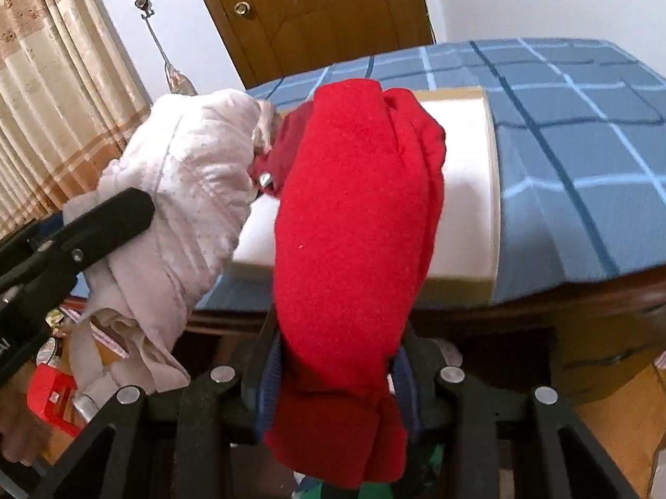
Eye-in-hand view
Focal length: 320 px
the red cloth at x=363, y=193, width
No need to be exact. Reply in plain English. It's about 4 centimetres across.
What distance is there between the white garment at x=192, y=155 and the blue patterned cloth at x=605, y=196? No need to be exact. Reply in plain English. approx 29 centimetres
